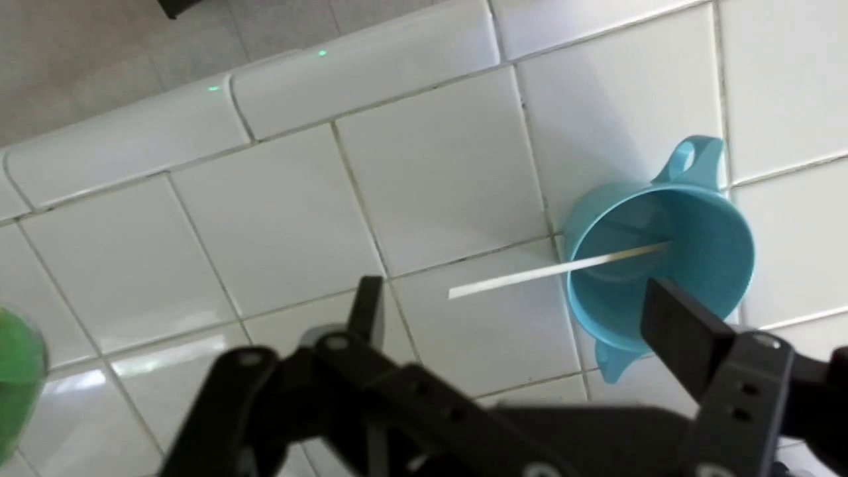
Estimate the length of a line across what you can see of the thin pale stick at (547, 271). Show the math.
Real size ≈ 14.6 cm
Edges: (448, 294), (665, 244)
Apparent size = √((665 − 448)² + (294 − 244)²) = 223 px
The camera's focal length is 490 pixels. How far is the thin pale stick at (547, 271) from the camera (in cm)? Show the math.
Depth = focal length × real size ÷ apparent size = 490 × 14.6 ÷ 223 = 32.1 cm
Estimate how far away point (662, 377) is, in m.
0.36
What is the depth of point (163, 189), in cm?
31.2
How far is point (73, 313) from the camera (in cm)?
34.7
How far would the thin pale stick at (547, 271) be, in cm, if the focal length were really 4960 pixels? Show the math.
Depth = focal length × real size ÷ apparent size = 4960 × 14.6 ÷ 223 = 324.7 cm
